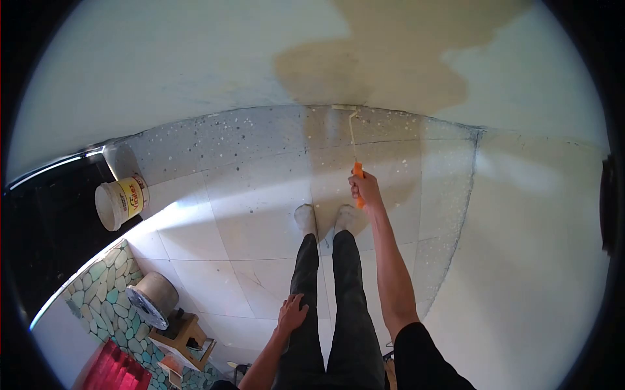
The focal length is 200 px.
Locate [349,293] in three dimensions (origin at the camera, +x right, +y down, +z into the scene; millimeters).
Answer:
(143, 306, 641)

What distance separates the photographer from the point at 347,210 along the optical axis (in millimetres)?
1028

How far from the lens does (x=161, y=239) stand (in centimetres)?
121.4

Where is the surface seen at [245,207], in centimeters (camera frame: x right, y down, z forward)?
(-34.9, 0.9, 107.3)

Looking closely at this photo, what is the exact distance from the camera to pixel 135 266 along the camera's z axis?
1.292m

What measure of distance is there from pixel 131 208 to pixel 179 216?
1.207 feet

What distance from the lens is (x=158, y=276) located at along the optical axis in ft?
4.284

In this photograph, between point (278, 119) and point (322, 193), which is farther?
point (322, 193)

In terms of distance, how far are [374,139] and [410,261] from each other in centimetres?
81.4

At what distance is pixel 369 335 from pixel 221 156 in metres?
1.052

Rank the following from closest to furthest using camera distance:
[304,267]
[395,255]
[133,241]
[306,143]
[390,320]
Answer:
[390,320] → [395,255] → [304,267] → [306,143] → [133,241]

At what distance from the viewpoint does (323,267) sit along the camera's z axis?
3.132 feet

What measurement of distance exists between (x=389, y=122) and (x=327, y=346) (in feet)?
3.248

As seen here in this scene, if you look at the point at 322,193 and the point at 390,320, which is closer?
the point at 390,320

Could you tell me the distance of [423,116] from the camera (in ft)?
2.754

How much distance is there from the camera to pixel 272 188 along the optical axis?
102.9 centimetres

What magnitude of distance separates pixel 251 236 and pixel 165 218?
69.5 cm

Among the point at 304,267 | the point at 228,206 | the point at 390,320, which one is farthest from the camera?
the point at 228,206

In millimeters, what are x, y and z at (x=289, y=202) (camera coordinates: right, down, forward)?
(-103, -13, 1053)

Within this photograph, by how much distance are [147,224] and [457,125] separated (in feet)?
7.280

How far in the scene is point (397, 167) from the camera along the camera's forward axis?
95.9cm

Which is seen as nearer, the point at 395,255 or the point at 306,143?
the point at 395,255

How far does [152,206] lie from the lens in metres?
1.131
